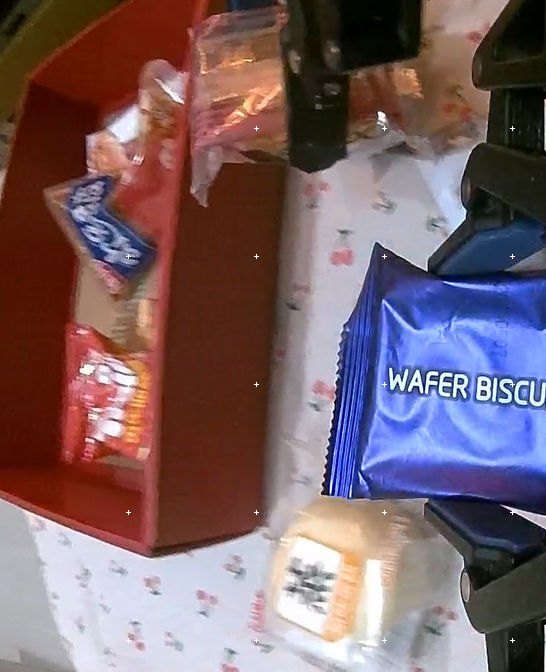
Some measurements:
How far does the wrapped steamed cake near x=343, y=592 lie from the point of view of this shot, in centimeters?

about 18.2 cm

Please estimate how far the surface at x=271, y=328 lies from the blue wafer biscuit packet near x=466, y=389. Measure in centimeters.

about 13.8 cm

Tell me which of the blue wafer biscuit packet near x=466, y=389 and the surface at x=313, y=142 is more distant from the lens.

the surface at x=313, y=142

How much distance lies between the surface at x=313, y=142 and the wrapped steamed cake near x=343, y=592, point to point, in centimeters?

about 14.9 cm

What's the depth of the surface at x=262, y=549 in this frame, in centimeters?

about 25.3 cm

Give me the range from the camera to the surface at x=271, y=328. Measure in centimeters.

about 26.5 cm

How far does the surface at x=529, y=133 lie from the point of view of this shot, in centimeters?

about 8.7 cm

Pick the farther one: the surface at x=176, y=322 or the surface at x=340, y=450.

the surface at x=176, y=322

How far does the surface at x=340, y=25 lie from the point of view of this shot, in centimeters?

about 9.9 cm

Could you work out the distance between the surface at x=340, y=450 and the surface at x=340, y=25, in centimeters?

about 11.2 cm

